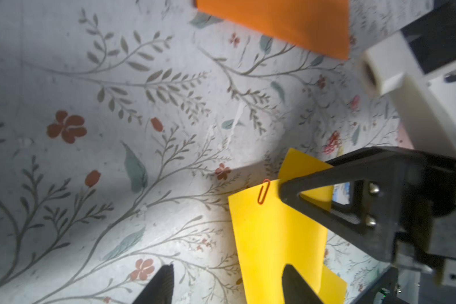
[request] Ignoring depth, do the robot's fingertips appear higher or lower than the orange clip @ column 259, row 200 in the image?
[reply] lower
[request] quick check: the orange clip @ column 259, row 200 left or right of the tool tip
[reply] right
